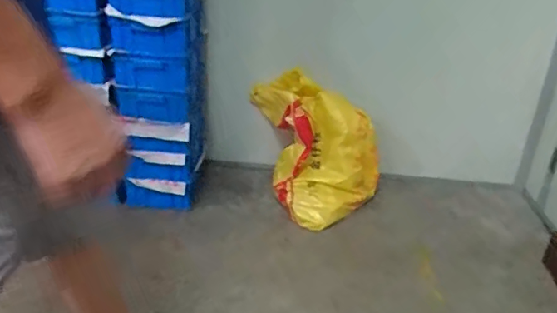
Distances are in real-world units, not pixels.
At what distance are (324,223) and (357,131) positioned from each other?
13.91 inches

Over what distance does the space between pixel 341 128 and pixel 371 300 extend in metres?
0.607

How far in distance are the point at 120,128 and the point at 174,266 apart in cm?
48.5

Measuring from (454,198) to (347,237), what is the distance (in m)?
0.495

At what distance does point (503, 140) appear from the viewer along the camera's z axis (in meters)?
2.067

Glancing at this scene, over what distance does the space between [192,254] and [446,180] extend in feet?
3.663

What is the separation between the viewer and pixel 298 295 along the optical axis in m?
1.628

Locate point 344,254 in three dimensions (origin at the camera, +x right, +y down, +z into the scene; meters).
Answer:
(0.234, 0.346, 1.767)

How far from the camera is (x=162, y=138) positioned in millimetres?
1683

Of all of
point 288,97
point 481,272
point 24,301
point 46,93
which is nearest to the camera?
point 46,93

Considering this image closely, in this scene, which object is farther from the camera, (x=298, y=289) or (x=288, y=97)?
(x=288, y=97)

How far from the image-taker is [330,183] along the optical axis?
1.847 meters

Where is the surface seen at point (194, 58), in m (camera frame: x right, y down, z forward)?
(-0.287, -0.336, 1.714)

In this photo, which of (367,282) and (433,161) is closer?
(367,282)

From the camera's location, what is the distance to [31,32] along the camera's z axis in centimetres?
50.6

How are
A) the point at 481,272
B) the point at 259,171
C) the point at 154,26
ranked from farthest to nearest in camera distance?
the point at 259,171, the point at 481,272, the point at 154,26

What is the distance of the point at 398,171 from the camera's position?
223.3 centimetres

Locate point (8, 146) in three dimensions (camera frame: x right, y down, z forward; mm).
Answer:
(-283, -11, 523)

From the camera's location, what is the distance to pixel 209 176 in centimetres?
199.8

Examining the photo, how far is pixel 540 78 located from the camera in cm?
188.3

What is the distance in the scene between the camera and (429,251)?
1.800 metres

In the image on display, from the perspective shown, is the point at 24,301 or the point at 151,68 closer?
the point at 24,301

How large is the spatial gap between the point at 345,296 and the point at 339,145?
53.0 centimetres
